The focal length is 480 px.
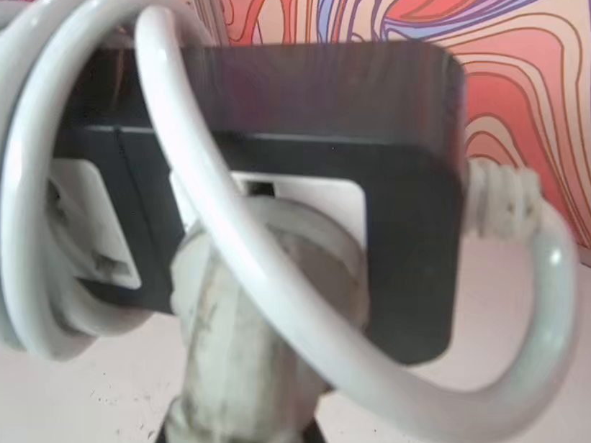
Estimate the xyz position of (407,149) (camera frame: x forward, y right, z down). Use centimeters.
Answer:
(7.2, 1.6, -1.0)

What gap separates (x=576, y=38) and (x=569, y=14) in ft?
0.074

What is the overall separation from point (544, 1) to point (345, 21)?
232mm

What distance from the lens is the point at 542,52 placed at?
488mm

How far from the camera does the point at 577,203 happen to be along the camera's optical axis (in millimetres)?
569

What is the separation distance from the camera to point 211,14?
742 millimetres

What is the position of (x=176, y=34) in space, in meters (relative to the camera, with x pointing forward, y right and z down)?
(0.082, -0.022, -0.032)

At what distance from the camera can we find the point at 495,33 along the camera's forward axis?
50.4 centimetres

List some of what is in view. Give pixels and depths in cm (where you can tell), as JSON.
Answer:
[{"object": "black power strip", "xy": [314, 119], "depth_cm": 7.7}, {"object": "white plug", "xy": [239, 373]}]

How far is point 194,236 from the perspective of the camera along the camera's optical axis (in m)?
0.078

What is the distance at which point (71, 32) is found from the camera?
8.1 cm

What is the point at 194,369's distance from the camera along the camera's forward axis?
0.225 ft

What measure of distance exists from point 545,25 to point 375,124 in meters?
0.482

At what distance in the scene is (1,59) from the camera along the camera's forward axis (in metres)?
0.078
